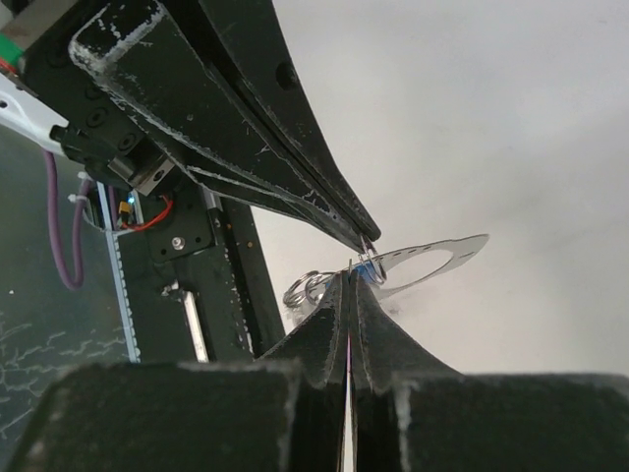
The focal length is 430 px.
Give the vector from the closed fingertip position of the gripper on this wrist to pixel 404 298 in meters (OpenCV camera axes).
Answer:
(0.080, 0.047, 0.278)

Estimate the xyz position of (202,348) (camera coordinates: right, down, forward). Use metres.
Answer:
(-0.114, 0.116, 0.449)

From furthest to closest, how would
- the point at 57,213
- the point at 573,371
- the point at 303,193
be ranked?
the point at 57,213
the point at 573,371
the point at 303,193

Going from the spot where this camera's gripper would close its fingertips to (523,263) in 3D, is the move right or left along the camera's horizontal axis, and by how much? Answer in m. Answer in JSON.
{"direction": "right", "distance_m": 0.201}

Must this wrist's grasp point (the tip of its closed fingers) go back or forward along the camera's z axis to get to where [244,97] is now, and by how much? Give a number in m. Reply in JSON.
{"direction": "back", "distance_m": 0.020}

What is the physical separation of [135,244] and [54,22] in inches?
16.47

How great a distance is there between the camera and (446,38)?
48.2 centimetres

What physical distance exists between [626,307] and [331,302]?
41.3 cm

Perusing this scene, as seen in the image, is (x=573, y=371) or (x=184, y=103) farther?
(x=573, y=371)

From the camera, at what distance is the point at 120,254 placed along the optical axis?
19.14 inches

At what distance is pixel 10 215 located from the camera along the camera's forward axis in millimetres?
521

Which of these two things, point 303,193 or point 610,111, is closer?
point 303,193

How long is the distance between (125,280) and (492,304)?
0.390 metres

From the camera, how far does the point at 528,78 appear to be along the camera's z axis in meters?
0.455

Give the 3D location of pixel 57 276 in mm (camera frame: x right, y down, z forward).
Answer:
(-283, 45, 494)

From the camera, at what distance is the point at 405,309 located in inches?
16.72

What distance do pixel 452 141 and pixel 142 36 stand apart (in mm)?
410

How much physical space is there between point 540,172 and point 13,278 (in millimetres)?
591

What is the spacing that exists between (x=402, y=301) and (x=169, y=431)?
1.350 ft

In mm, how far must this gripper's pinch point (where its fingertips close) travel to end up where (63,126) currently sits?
309

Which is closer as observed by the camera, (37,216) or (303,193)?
(303,193)

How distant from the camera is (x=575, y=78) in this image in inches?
17.56

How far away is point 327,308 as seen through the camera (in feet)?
0.356

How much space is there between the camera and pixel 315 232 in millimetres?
458

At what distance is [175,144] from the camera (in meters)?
0.151

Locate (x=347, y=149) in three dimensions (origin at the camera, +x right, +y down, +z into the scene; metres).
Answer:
(0.038, -0.096, 0.473)

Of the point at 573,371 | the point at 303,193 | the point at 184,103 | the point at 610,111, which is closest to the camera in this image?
the point at 184,103
